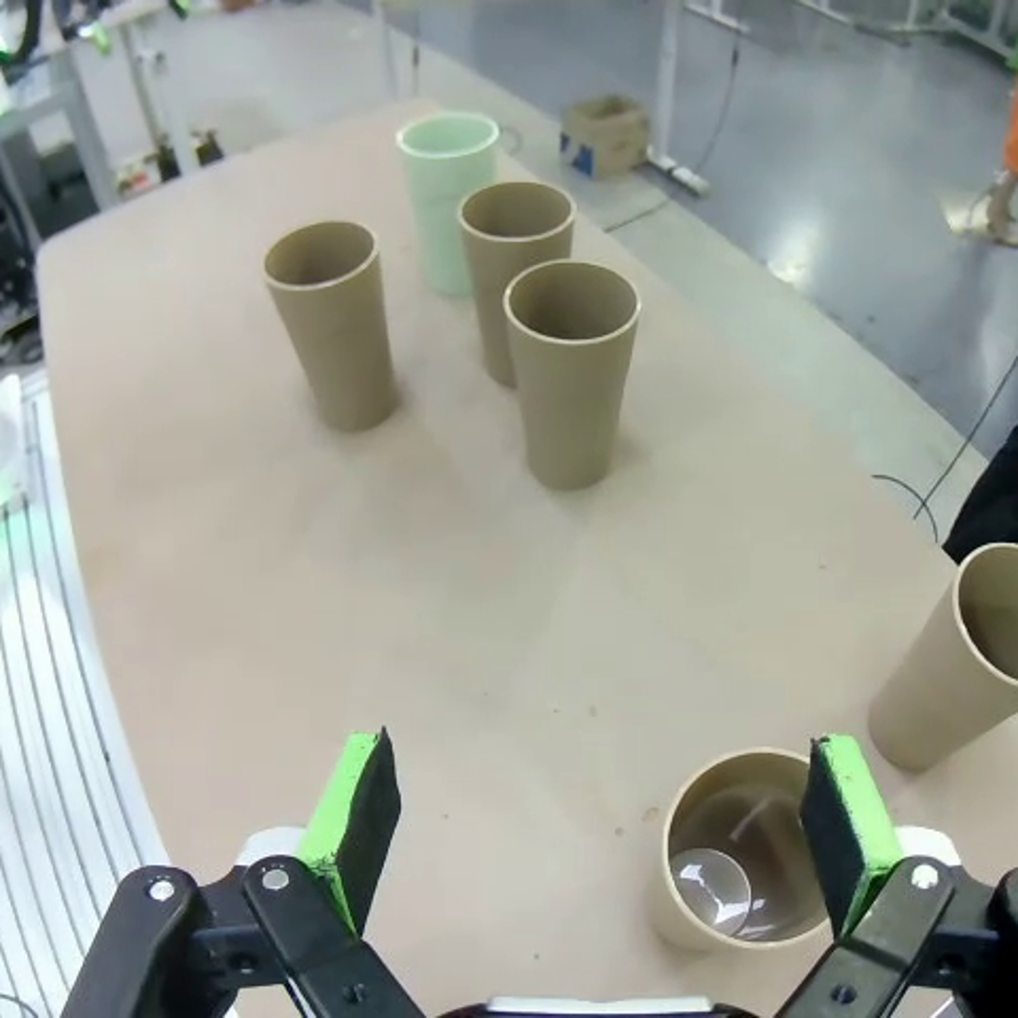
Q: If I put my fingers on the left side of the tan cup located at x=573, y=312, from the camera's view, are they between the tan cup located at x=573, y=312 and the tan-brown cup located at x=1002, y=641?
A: no
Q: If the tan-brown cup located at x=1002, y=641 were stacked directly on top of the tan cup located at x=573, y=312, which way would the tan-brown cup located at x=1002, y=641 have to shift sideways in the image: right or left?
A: left
